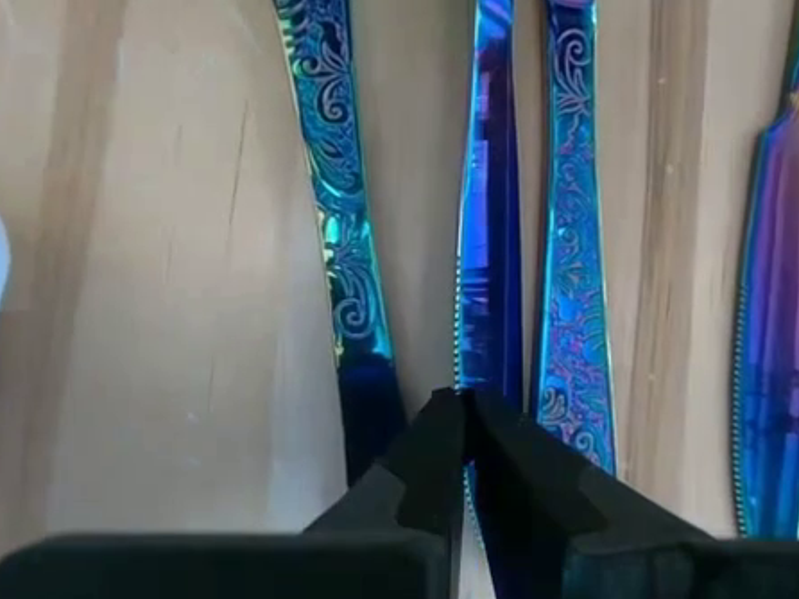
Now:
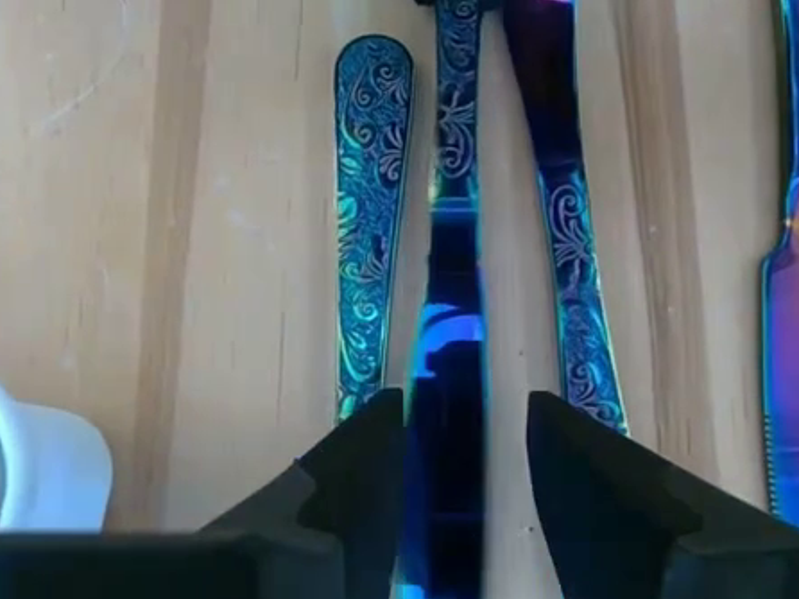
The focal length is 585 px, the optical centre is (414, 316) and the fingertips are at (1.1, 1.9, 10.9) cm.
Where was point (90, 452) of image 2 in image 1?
out of view
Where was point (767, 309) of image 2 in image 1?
[758, 183]
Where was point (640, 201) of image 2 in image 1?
[654, 48]
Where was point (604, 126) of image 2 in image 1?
out of view
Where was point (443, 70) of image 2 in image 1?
out of view
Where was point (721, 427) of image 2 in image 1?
[699, 294]
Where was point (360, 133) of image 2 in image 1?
out of view
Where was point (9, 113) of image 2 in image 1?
out of view
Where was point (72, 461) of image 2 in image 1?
out of view
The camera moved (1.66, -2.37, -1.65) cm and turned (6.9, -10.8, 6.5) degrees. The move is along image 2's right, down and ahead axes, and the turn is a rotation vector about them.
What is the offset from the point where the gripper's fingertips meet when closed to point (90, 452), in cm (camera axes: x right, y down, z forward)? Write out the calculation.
Match in image 1: out of view, so can't triangulate
Depth ≈ 11.6 cm
Right of the camera = (x - centre x) · depth / focal length = (90 - 414) · 11.6 / 585 = -6.4 cm
Down from the camera = (y - centre y) · depth / focal length = (452 - 316) · 11.6 / 585 = 2.7 cm
Offset = (right, down, depth) - fingertips = (-6.4, 2.7, 11.6) - (1.1, 1.9, 10.9) = (-7.5, 0.8, 0.7) cm
Is that point where the fingertips would close? no
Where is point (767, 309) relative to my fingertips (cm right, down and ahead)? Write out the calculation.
Match in image 1: (758, 183)
Lens distortion: small
With the camera's turn undone = (758, 183) rotated by (-6.9, 10.8, -6.5) degrees = (898, 193)
Shift in x = 898 - 767 = 131 px
Pixels from centre = 898 - 414 = 484 px
Depth = (focal length · move right - pixels from centre · move ahead) / shift = (585 · 1.66 - 484 · (-1.65)) / 131 = (971.1 - (-798.6)) / 131 = 1769.7 / 131 = 13.5 cm
Right of the camera = (x - centre x) · depth / focal length = (767 - 414) · 13.5 / 585 = 8.1 cm
Down from the camera = (y - centre y) · depth / focal length = (309 - 316) · 13.5 / 585 = -0.2 cm
Offset = (right, down, depth) - fingertips = (8.1, -0.2, 13.5) - (1.1, 1.9, 10.9) = (7.0, -2.1, 2.6) cm
Is that point where the fingertips would close? no
